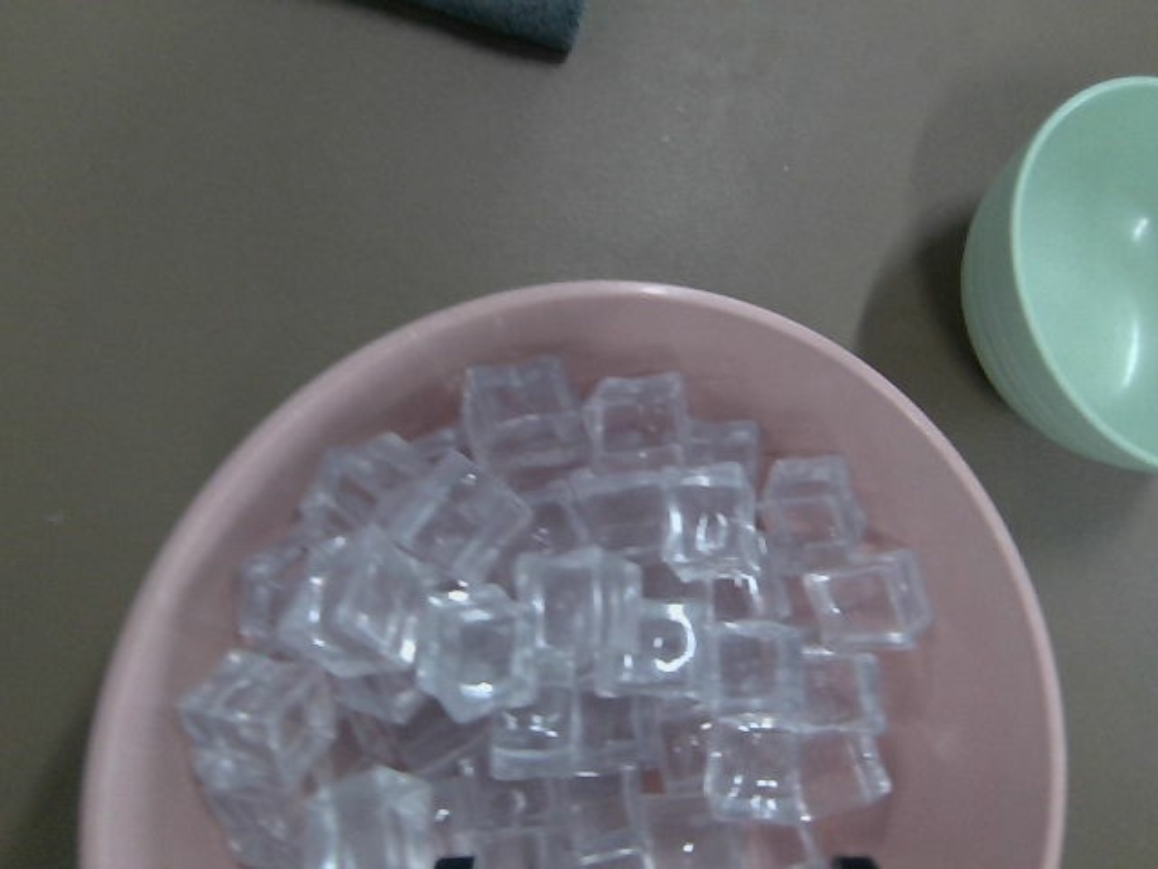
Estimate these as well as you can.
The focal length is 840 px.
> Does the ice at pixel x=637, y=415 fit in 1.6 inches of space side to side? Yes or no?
yes
